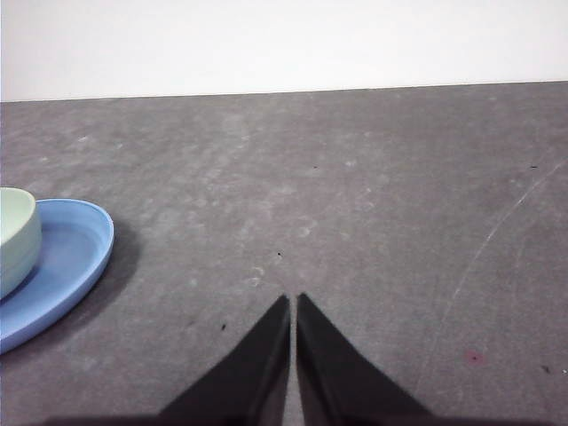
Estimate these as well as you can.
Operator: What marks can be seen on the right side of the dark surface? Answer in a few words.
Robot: Faint pale scratches and a reddish spot
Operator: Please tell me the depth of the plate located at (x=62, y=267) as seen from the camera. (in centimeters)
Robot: 34.2 centimetres
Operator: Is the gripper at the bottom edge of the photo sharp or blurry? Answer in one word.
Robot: Blurry
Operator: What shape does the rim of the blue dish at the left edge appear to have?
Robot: Its rim is curved, as if the dish is round or oval.
